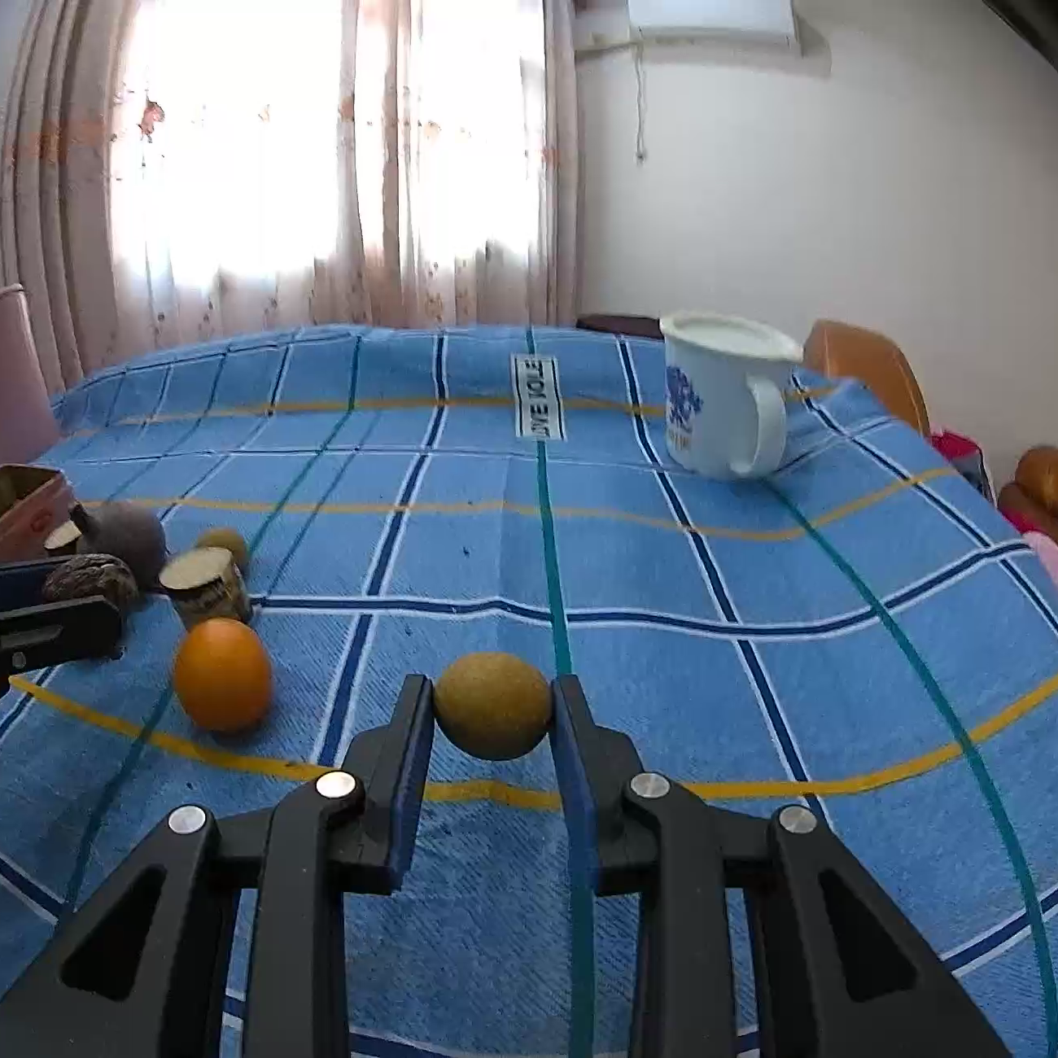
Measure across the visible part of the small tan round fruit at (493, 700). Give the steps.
Actual size ≈ 2.5 cm
Edge pixels: (493, 652), (493, 760)
Size in the image = 760 - 652 = 108 px
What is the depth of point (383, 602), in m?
0.201
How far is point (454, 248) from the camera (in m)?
1.587
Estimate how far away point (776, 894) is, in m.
0.053
